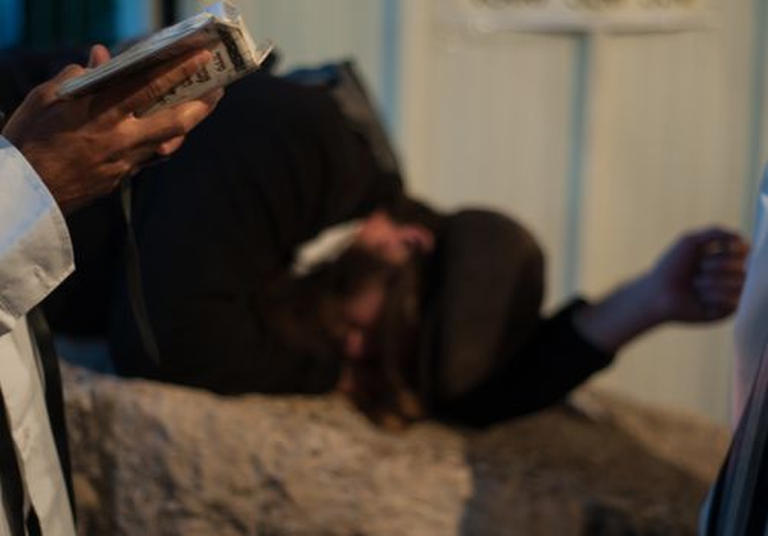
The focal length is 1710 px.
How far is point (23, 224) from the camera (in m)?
1.757
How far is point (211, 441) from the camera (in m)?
2.340
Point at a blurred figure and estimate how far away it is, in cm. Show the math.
Location: (377, 287)
Endpoints: (138, 232), (725, 314)
Apparent size = sqrt((725 - 138)^2 + (314 - 232)^2) = 593 px
Physical size: about 92.0 cm
Depth = focal length * physical size / apparent size = 1710 * 92.0 / 593 = 265.3 cm
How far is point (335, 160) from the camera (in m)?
2.579
